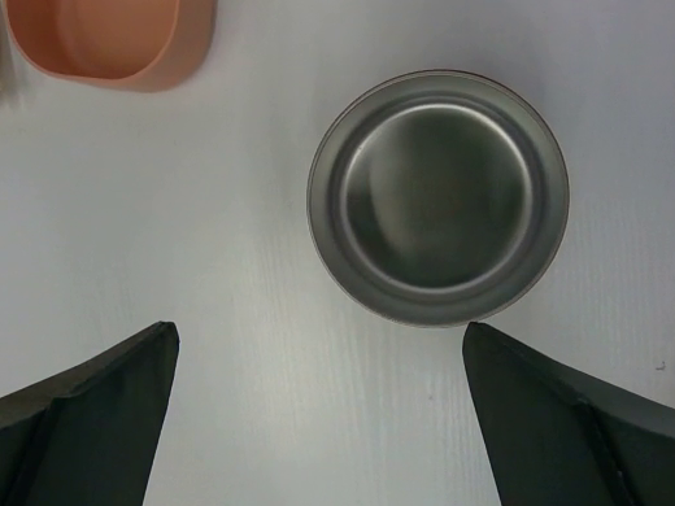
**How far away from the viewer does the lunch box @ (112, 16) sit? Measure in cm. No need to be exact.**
~29 centimeters.

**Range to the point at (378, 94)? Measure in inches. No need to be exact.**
~9 inches.

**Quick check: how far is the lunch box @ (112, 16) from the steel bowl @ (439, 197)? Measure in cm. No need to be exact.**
~21 centimeters.

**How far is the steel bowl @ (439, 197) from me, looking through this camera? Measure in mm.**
~265 millimeters.

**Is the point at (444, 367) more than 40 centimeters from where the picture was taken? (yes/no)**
No.

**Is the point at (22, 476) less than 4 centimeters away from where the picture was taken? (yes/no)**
No.

